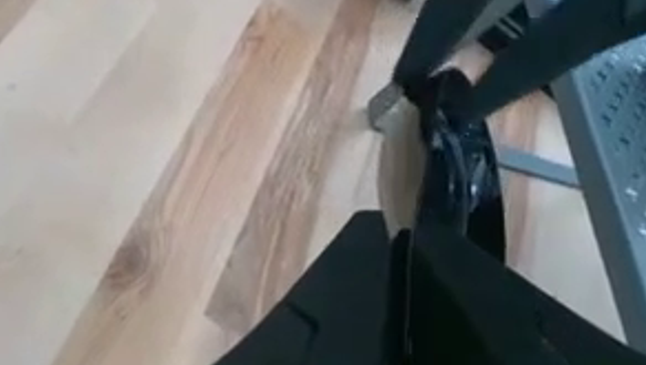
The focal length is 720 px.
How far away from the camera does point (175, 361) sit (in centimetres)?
28.7

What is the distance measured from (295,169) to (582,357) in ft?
0.995

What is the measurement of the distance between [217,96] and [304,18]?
3.59 inches

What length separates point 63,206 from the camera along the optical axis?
28.9 centimetres

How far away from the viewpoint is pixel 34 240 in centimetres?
27.7

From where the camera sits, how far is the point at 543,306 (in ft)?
0.247

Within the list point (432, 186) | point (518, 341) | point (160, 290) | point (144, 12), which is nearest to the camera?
point (518, 341)

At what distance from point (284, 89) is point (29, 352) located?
18.7cm

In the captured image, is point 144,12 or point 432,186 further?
point 144,12

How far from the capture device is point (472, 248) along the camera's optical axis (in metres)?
0.093

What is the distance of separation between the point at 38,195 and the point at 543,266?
0.293 meters

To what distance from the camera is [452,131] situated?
13.9 cm

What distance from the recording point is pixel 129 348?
279 millimetres

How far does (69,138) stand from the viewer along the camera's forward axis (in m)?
0.304

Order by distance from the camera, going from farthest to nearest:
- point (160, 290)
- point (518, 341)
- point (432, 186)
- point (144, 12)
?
point (144, 12)
point (160, 290)
point (432, 186)
point (518, 341)

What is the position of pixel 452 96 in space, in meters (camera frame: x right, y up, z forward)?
(0.026, 0.017, 0.141)

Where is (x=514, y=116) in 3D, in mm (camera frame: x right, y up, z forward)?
(132, 46, 494)

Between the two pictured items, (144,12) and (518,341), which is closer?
(518,341)

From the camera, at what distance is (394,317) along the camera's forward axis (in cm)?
9.7

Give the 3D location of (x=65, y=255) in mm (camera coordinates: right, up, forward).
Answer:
(-99, -28, 281)

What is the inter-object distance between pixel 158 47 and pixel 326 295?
0.294 meters

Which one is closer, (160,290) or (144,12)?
(160,290)
